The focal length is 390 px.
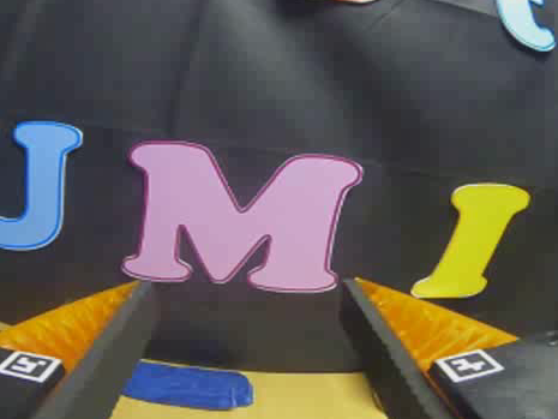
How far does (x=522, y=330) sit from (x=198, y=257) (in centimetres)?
79.7

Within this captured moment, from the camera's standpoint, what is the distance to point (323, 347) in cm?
67.3

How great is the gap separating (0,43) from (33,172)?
27.9 cm

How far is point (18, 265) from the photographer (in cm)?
59.3

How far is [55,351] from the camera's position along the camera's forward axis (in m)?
0.090

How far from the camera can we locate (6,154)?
0.546 m

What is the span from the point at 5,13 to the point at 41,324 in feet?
2.333

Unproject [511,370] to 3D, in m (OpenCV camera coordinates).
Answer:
(0.058, 0.048, 0.075)

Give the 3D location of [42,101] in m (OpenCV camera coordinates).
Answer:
(-0.416, -0.201, 0.555)

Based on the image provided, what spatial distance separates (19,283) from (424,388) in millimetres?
746

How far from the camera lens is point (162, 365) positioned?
63.2cm

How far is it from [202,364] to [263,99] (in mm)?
551

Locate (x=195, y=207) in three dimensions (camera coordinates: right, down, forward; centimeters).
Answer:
(-13.2, -0.2, 59.4)

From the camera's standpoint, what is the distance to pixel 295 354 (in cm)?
67.0

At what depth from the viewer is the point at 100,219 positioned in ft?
2.040

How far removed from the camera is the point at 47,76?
1.794 ft

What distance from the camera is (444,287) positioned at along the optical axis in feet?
2.256
